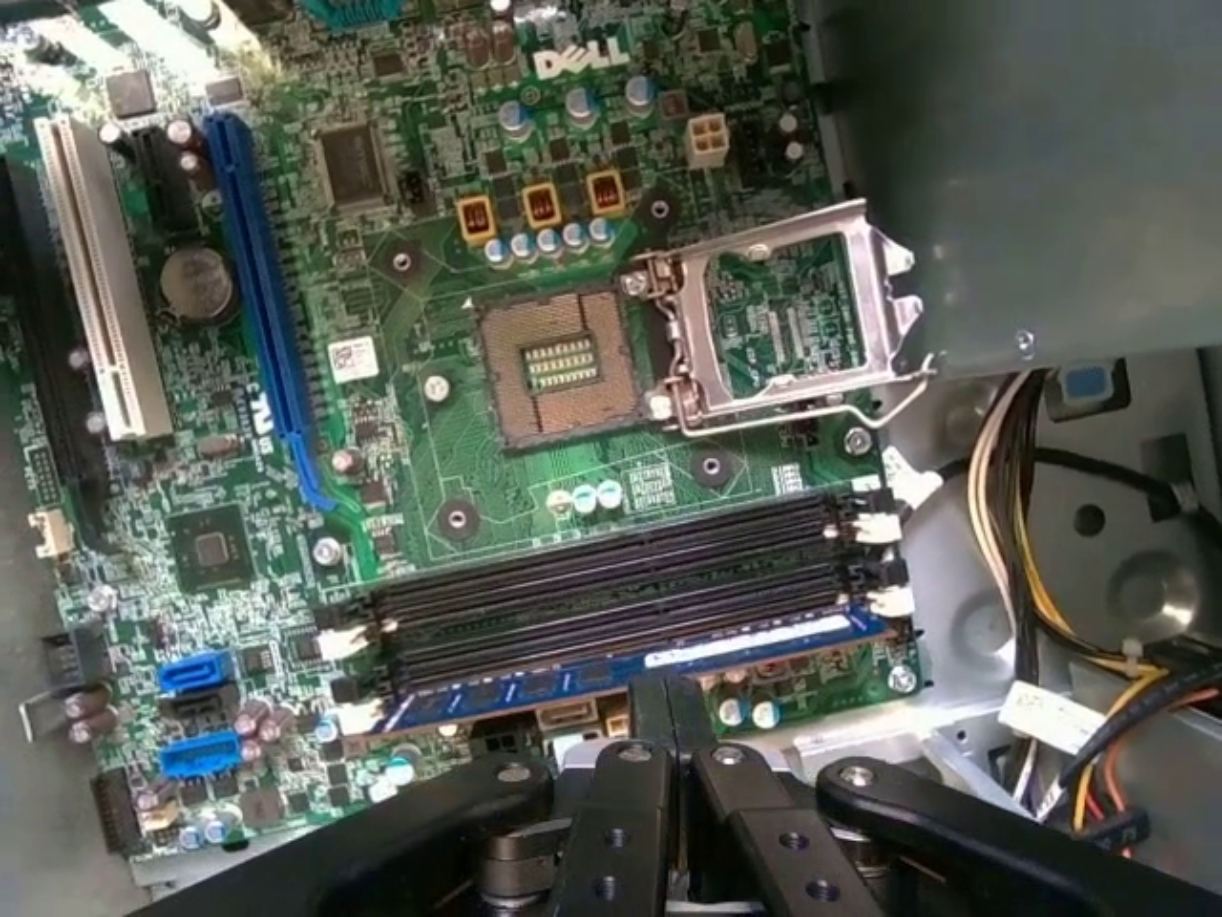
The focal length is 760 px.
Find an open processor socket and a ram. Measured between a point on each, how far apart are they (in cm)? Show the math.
Open processor socket: at (564, 365), depth ~ 21.5 cm
Ram: at (499, 684), depth ~ 20.6 cm
Offset across the image ~ 9.0 cm
Depth offset = 21.5 - 20.6 = 0.9 cm
Distance = sqrt(offset across the image**2 + depth offset**2) = sqrt(9.0**2 + 0.9**2) = 9.0 cm
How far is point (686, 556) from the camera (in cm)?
21.4
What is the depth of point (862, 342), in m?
0.20
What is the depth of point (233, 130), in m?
0.20
